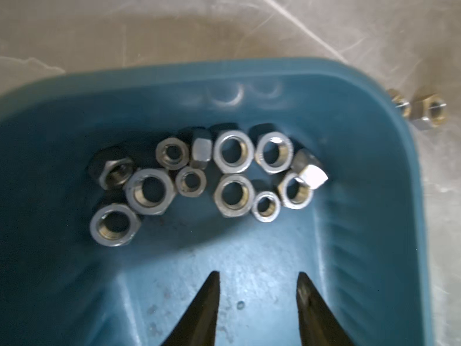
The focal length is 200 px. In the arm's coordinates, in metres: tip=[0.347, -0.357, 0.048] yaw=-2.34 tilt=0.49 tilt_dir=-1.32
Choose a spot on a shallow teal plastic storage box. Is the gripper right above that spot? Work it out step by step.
Shallow teal plastic storage box: at (369, 214)
Spot straight below the gripper: (239, 248)
Gap right in the picture ≈ 0.065 m
Gap up in the picture ≈ 0.027 m
Picture right, in the arm's axes = (cos(yaw), sin(yaw)) = (cos(-2.34), sin(-2.34)) = (-0.696, -0.718)
Picture up, in the arm's axes = (-sin(yaw), cos(yaw)) = (0.718, -0.696)
Move = gap right × picture right + gap up × picture up = 0.065 × (-0.696, -0.718) + 0.027 × (0.718, -0.696) = (-0.026, -0.065) m
New position = tip + move = (0.347, -0.357) + (-0.026, -0.065) = (0.321, -0.422) m
Length of the move = √((-0.026)² + (-0.065)²) = 0.070 m
Lined up (within 0.02 m)? 0.070 ≥ 0.02, so no
